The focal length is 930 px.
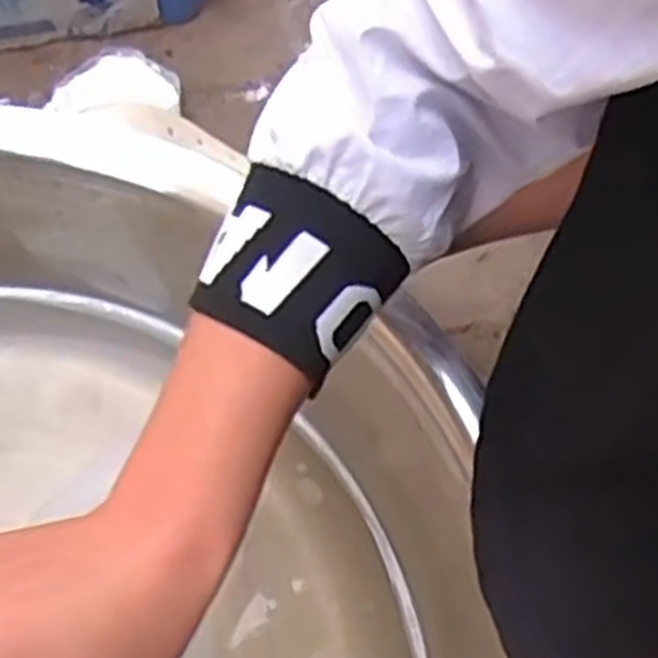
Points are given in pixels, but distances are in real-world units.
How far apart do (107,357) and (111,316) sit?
26 millimetres

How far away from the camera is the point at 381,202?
32.4cm

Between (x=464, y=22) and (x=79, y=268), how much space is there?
1.065 feet

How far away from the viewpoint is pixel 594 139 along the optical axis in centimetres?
35.0

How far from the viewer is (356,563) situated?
538mm

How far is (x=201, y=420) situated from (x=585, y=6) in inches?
6.99

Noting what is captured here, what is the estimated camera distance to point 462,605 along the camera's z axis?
0.487 meters

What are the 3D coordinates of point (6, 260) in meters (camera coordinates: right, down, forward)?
(-0.194, -0.042, 0.551)

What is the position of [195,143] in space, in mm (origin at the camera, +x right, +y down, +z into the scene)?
(-81, -113, 560)

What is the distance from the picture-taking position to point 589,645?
1.302 feet

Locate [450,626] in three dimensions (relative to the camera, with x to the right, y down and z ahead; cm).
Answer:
(6.4, 15.8, 50.0)

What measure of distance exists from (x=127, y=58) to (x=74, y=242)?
20.3cm

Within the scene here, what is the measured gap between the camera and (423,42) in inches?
12.56

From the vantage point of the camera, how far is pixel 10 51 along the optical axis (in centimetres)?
70.1

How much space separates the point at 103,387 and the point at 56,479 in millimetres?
62

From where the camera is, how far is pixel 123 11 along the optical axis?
2.329 ft

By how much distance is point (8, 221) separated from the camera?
52.6cm

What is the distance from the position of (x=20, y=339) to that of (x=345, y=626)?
26.0 cm
